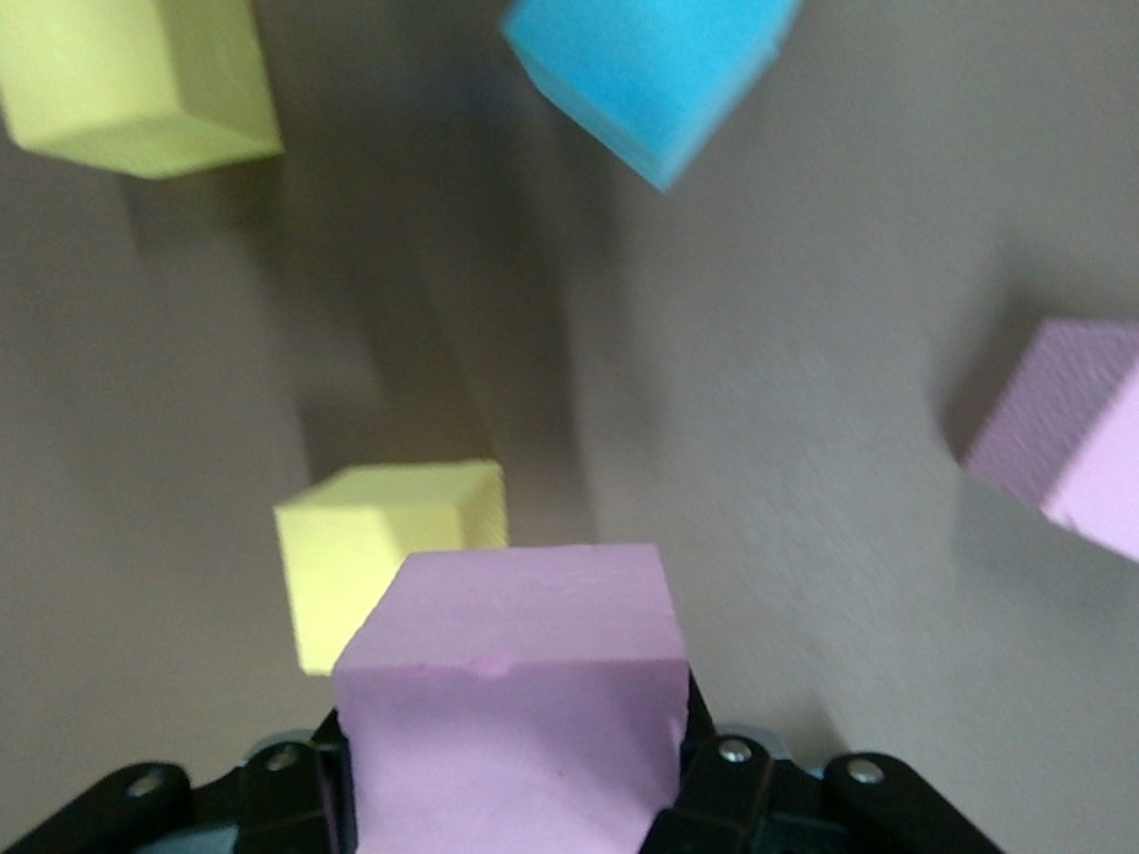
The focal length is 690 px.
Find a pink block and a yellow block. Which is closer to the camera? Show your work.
Pink block: pixel (511, 684), depth: about 11.7 cm
Yellow block: pixel (346, 532), depth: about 22.3 cm
Compare the depths: 11.7 < 22.3
Closer: pink block
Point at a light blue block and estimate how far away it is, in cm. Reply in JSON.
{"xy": [646, 72], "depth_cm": 18.8}
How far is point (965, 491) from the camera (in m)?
0.256
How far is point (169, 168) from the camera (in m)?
0.263
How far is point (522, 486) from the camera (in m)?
0.276
